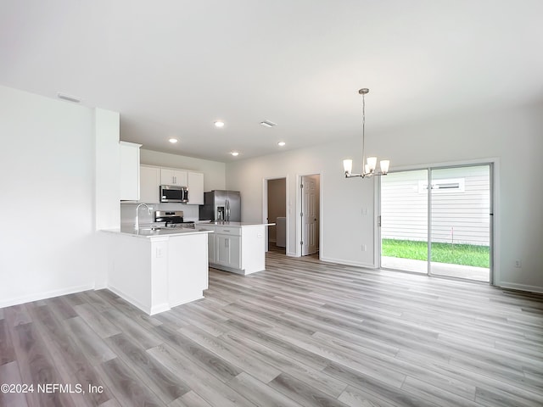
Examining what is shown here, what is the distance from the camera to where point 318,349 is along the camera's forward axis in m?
2.21

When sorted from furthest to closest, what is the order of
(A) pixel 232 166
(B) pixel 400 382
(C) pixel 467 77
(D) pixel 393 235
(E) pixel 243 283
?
(A) pixel 232 166 → (D) pixel 393 235 → (E) pixel 243 283 → (C) pixel 467 77 → (B) pixel 400 382

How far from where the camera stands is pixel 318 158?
6027mm

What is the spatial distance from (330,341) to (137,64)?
3311 millimetres

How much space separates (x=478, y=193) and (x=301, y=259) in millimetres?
3627

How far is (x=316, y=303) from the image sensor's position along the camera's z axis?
10.9ft

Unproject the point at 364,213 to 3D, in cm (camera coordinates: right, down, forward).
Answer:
(191, 20, 526)

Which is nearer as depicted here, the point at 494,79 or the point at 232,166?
the point at 494,79

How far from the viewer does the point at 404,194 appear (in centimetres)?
491

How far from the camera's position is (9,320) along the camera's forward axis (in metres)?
2.76

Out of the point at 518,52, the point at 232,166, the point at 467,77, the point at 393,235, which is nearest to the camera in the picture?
the point at 518,52

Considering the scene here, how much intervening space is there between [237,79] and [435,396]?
10.8 ft

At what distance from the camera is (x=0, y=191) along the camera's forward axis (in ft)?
10.3

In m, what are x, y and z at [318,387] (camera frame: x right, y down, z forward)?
(0.32, 1.26, 1.75)

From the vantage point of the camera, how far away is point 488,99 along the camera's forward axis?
351 cm

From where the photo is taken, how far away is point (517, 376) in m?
1.87

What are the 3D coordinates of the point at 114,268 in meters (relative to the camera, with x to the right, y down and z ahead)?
(-2.25, 0.93, 3.67)

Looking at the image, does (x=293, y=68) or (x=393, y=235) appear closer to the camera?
(x=293, y=68)

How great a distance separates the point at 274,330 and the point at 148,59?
2969 millimetres

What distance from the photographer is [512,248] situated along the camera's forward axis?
3871mm

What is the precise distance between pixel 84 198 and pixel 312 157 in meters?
4.55

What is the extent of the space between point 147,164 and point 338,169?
15.6 feet

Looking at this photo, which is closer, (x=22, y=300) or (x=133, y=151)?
(x=22, y=300)
